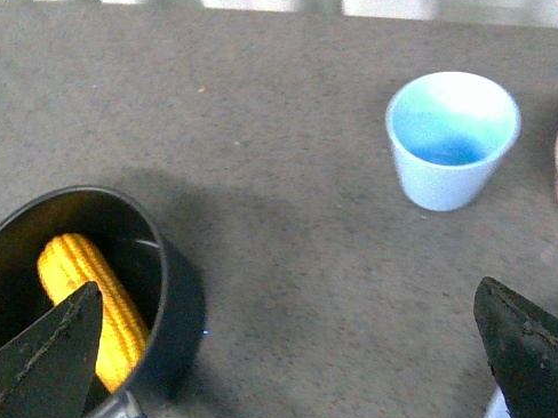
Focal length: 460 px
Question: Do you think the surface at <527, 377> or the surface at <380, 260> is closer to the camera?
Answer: The surface at <527, 377>.

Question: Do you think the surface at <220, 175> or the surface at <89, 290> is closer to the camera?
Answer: The surface at <89, 290>.

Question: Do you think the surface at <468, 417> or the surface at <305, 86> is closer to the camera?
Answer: The surface at <468, 417>.

